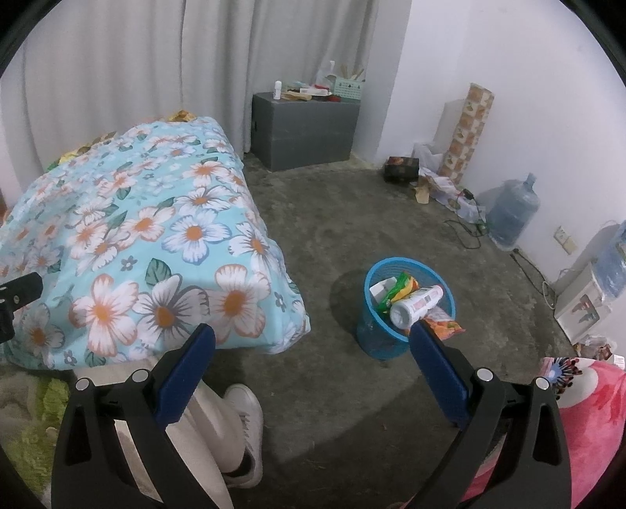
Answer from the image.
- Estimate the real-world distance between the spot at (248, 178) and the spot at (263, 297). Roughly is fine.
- 115 centimeters
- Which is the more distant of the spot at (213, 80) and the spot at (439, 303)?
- The spot at (213, 80)
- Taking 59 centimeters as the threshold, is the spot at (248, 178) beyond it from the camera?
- Yes
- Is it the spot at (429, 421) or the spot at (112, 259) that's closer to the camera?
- The spot at (112, 259)
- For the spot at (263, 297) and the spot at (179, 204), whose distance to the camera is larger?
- The spot at (179, 204)
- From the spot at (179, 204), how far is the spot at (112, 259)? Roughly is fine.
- 10 centimeters
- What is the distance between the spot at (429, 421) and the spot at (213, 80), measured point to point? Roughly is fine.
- 162 centimeters
